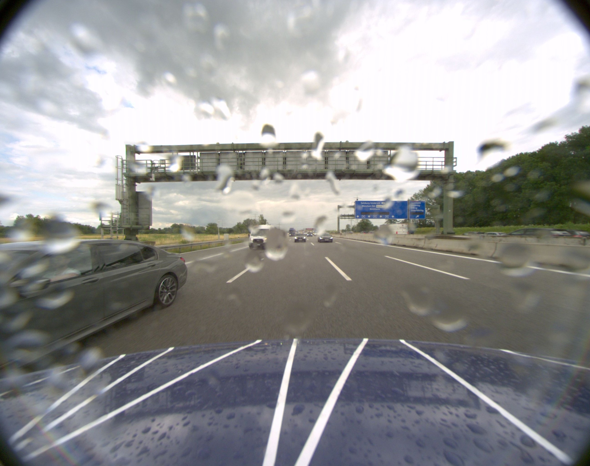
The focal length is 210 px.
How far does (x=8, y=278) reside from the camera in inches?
126

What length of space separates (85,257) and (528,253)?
1452 cm

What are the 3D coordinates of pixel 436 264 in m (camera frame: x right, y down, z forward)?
(6.48, 1.37, 9.54)

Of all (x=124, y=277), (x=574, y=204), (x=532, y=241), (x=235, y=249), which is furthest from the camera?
(x=574, y=204)

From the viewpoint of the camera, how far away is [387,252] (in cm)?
1532

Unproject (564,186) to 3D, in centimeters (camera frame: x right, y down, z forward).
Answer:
(8559, -1573, 6609)

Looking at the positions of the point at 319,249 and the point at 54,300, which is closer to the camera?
the point at 54,300

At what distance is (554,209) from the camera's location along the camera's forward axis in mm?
58845

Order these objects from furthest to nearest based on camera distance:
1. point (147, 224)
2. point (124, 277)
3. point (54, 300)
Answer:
point (147, 224) > point (124, 277) > point (54, 300)

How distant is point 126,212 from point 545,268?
85.5 feet

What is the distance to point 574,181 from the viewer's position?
58.1 m

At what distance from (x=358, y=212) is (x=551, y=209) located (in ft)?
178

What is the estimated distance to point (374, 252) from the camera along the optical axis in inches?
627

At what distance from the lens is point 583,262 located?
23.8 ft

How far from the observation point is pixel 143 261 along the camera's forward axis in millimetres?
4136

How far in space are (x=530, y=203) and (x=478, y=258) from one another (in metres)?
81.3

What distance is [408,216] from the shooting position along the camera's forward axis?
64072 mm

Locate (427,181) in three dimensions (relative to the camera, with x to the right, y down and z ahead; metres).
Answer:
(10.77, -4.43, 17.02)

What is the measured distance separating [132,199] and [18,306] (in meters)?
19.4

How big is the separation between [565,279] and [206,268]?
13.3 metres

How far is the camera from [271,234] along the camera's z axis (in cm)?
2104

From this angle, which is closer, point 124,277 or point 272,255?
point 124,277

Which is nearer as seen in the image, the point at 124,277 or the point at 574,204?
the point at 124,277
